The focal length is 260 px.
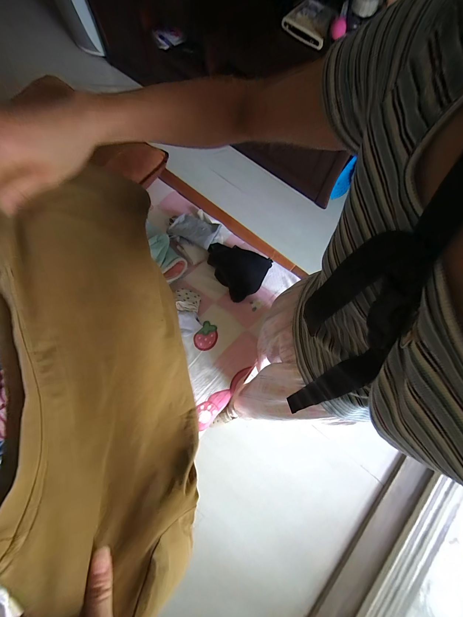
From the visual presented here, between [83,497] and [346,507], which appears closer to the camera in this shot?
[83,497]

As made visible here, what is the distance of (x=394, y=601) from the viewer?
103.4 centimetres

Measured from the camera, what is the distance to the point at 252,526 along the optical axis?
3.963 ft

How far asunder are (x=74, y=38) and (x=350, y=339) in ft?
7.61

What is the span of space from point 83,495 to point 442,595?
67.28 inches

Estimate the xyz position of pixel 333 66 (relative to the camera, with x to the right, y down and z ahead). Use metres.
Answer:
(0.089, -0.213, 0.230)

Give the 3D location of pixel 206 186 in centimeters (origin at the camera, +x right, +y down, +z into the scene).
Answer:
(-13.3, -64.8, 139.0)

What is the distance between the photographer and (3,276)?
19.8 centimetres

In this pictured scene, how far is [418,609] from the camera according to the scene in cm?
105.8

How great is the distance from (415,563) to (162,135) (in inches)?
66.74

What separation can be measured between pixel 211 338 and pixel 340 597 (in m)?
1.21

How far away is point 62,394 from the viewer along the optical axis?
0.694 ft

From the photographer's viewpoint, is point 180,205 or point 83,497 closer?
point 83,497

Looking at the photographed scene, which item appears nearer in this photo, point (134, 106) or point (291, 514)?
point (134, 106)

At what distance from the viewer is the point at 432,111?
0.17 meters

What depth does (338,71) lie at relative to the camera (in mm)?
227

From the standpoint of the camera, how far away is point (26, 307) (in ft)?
0.69

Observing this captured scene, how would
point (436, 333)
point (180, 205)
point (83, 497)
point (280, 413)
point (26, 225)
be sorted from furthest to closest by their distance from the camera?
point (180, 205) > point (280, 413) > point (26, 225) > point (83, 497) > point (436, 333)

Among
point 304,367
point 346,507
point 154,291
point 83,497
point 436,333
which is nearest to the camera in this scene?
point 436,333

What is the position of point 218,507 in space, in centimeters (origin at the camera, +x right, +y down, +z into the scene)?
(-6.3, 93.0, 121.6)

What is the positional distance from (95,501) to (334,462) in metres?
1.33

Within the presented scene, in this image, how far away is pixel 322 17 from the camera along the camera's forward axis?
1.14 meters

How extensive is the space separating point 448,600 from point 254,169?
214.1 centimetres
